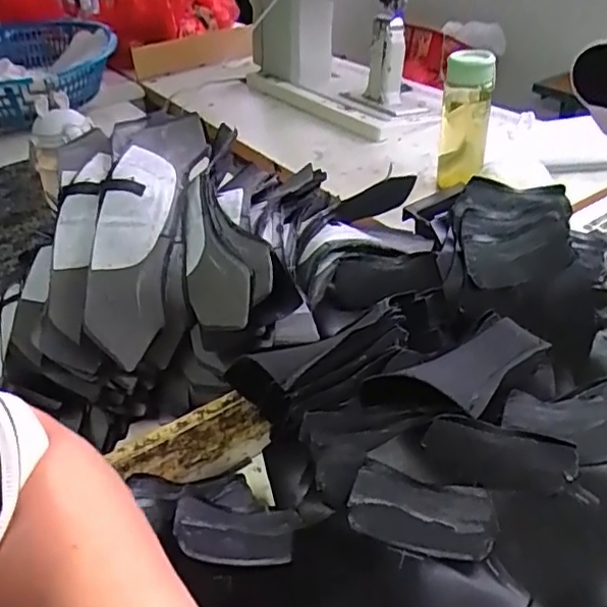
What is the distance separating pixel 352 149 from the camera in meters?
1.239

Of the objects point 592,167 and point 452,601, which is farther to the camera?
point 592,167

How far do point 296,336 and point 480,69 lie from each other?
2.088 feet

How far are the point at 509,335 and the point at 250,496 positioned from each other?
0.282 meters

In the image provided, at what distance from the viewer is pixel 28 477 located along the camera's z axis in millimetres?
274

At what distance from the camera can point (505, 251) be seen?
2.080 feet

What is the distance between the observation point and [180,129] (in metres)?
0.694

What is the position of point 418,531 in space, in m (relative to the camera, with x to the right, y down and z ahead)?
(0.096, 0.190, 0.494)

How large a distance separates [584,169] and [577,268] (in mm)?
469

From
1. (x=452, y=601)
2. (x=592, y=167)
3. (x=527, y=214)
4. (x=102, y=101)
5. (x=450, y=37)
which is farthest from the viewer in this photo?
(x=450, y=37)

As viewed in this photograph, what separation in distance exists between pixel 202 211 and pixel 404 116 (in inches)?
34.25

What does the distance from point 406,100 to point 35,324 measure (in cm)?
122.8

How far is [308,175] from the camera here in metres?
0.773

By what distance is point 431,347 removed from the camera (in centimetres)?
57.8

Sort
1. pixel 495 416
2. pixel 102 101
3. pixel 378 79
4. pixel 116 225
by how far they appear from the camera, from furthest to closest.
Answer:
pixel 102 101 > pixel 378 79 > pixel 116 225 > pixel 495 416

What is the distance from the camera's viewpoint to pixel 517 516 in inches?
19.68

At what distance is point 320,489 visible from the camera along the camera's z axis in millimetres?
534

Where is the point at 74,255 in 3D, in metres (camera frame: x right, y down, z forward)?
(-0.217, -0.046, 0.561)

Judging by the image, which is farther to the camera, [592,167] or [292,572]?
[592,167]

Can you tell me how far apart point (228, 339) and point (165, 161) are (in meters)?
0.213

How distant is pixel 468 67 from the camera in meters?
0.950

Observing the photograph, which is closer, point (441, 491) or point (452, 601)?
point (452, 601)

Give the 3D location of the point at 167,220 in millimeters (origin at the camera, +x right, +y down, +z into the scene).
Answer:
(-133, -81, 581)
